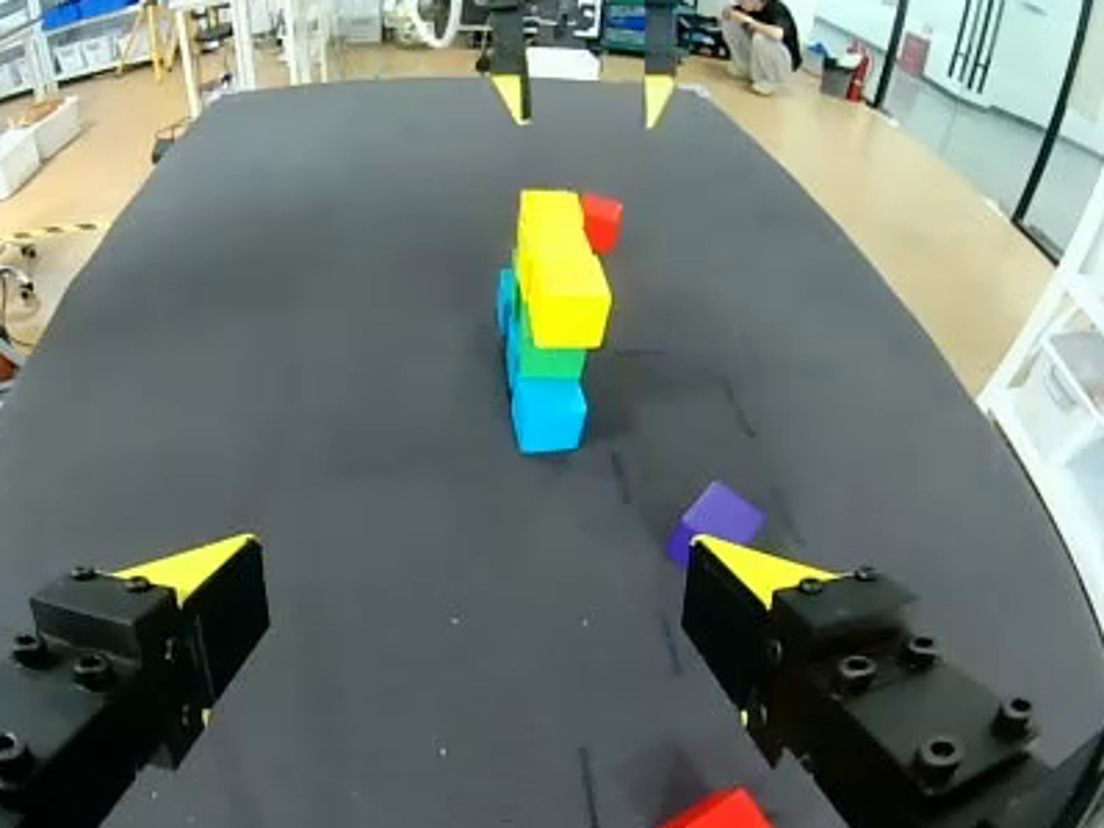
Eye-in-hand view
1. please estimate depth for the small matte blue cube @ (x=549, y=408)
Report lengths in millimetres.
276 mm
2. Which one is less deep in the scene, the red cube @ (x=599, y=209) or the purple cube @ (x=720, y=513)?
The purple cube
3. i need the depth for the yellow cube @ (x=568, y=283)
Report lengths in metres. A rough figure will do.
0.25 m
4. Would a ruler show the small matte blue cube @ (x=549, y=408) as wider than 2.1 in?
Nope
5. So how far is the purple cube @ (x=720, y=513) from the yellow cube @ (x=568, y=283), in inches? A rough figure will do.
5 in
